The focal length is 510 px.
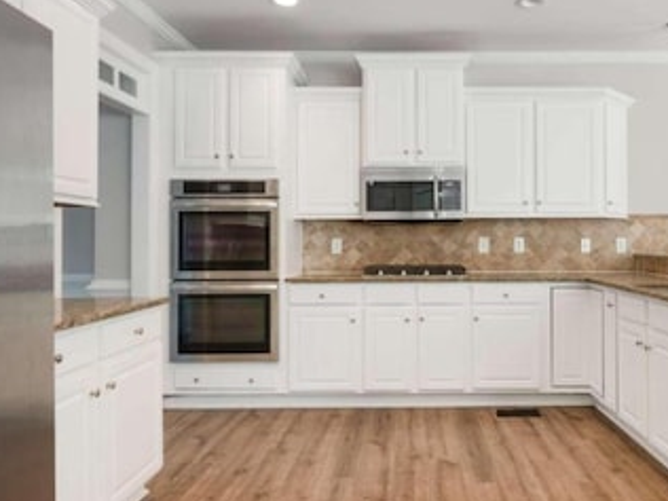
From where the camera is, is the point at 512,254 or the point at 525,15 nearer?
the point at 525,15

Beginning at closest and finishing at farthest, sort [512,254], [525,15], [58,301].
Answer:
[58,301], [525,15], [512,254]

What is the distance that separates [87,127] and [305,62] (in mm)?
2465

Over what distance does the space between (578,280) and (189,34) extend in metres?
3.34

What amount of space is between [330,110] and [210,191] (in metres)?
1.04

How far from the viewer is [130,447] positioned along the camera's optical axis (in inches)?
87.3

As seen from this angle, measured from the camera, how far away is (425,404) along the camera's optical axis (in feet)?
11.5

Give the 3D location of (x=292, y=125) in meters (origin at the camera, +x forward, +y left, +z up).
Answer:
(3.74, 0.26, 0.92)

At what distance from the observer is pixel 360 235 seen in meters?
4.11

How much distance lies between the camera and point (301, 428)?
327 cm

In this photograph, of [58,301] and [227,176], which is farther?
[227,176]

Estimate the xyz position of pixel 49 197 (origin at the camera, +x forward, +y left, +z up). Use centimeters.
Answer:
(137, 68, 14)

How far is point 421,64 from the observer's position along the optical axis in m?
3.56

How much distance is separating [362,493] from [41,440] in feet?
4.76

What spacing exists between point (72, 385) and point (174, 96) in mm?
2359

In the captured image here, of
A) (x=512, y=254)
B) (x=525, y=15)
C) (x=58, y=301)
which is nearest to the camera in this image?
(x=58, y=301)

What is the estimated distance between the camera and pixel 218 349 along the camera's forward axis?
3.62m

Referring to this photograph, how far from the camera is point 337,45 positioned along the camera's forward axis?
3939 millimetres

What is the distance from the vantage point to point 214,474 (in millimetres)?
2681

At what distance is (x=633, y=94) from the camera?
3.83 meters

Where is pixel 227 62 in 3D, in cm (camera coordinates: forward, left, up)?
(359, 70, 132)

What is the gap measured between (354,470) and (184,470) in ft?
2.77
